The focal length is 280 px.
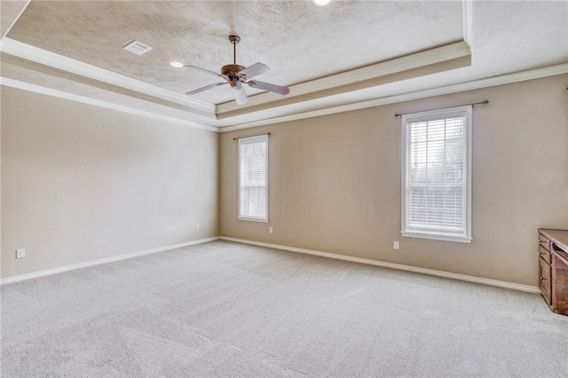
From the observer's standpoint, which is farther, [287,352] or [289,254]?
[289,254]

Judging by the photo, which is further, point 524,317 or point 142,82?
point 142,82

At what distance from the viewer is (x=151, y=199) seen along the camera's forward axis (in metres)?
5.45

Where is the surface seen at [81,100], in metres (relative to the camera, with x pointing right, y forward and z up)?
(-3.28, 4.45, 1.43)

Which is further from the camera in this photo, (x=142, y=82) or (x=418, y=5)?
(x=142, y=82)

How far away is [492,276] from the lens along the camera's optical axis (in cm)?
367

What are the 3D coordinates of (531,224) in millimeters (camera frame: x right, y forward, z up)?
(3087, 3441, -438)

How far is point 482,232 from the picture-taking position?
12.2 feet

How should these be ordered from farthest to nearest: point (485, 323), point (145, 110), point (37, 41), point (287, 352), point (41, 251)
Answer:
point (145, 110), point (41, 251), point (37, 41), point (485, 323), point (287, 352)

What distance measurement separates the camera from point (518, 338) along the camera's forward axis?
2.37 meters

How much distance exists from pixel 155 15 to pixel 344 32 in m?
1.95

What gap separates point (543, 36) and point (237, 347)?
3.96 m

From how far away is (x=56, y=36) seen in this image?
306 cm

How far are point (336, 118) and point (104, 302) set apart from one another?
436 cm

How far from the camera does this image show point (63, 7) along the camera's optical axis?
2582mm

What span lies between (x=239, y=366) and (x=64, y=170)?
13.7 ft

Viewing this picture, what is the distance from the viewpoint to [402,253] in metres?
4.33

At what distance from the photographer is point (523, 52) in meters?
2.93

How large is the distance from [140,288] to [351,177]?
3.62 metres

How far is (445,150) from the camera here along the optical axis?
3977mm

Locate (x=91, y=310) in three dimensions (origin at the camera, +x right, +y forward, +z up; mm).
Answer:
(-2037, 2922, -1285)

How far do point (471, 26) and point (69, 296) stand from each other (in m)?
5.16

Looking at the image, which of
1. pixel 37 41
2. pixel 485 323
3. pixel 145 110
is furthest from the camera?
pixel 145 110
